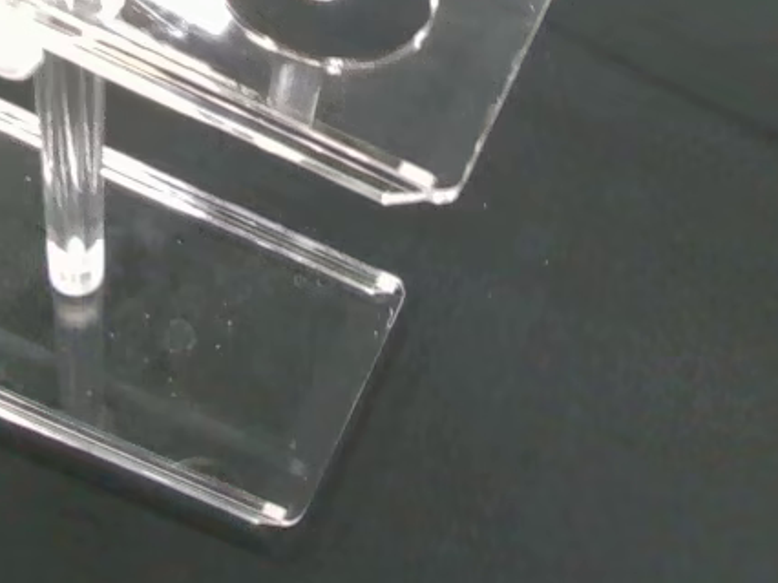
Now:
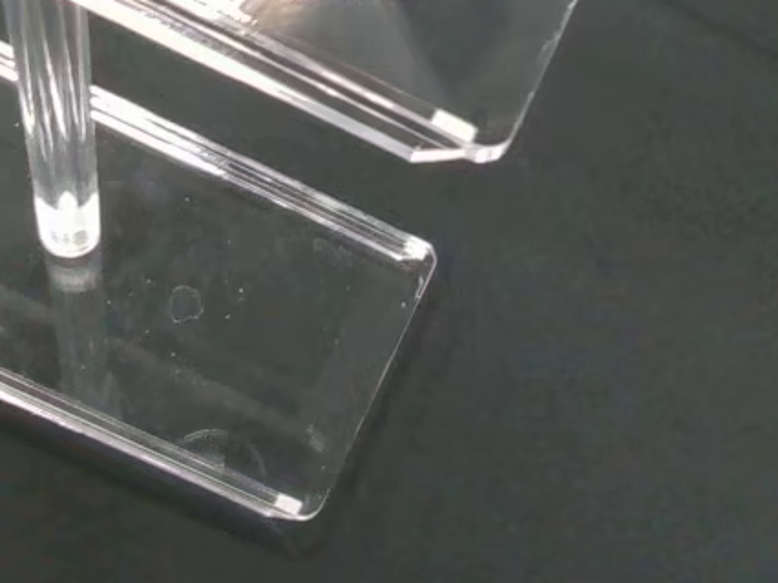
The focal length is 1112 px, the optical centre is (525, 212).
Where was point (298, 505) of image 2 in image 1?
[283, 512]
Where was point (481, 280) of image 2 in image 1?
[445, 311]
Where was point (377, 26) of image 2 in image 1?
[354, 96]
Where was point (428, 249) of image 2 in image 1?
[397, 283]
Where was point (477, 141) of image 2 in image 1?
[435, 186]
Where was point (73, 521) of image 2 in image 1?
[82, 530]
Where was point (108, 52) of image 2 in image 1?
[106, 110]
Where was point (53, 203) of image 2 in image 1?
[64, 247]
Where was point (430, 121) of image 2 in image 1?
[397, 171]
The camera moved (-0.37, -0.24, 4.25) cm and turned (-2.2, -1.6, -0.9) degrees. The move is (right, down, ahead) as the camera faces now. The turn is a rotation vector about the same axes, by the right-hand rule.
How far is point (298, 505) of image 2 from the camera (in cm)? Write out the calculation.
Same point in image 1: (283, 512)
Lens distortion: small
Without the rotation = (283, 512) rotated by (2.2, 1.6, 0.9) degrees = (313, 462)
Shift in y = 462 − 505 = -43 px
Pixels from centre = 462 − 212 = 250 px
Depth = (focal length × move down − pixels from centre × move ahead) / shift = (1112 × (-0.24) − 250 × 4.25) / (-43) = (-266.88 − 1062.5) / (-43) = -1329.38 / (-43) = 30.9 cm
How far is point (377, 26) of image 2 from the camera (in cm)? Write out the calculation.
Same point in image 1: (354, 96)
Lens distortion: small
Without the rotation = (354, 96) rotated by (2.2, 1.6, 0.9) degrees = (387, 51)
Shift in y = 51 − 26 = 25 px
Pixels from centre = 51 − 212 = -161 px
Depth = (focal length × move down − pixels from centre × move ahead) / shift = (1112 × (-0.24) − (-161) × 4.25) / 25 = (-266.88 − (-684.25)) / 25 = 417.37 / 25 = 16.7 cm
